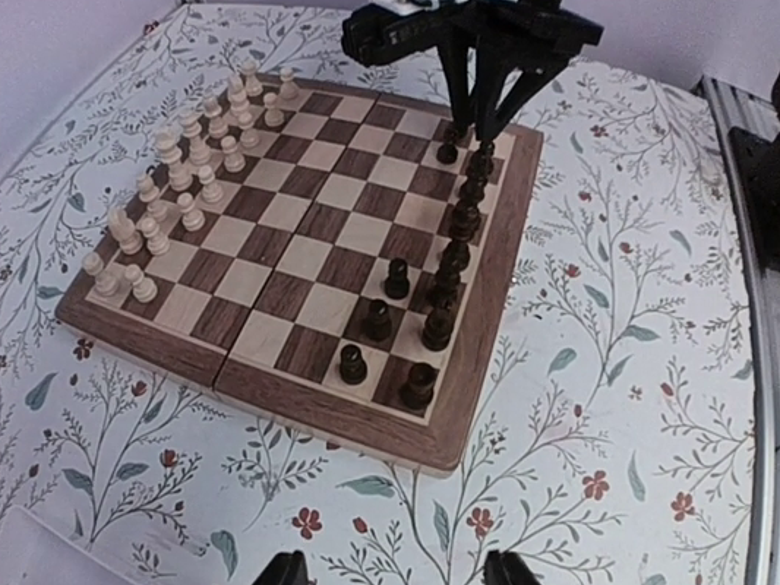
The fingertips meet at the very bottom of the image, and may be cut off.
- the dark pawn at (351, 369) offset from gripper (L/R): 24 mm left
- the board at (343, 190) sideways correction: 38 mm left
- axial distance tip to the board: 286 mm
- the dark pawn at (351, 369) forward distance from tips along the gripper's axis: 162 mm
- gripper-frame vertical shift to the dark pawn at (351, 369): 47 mm down
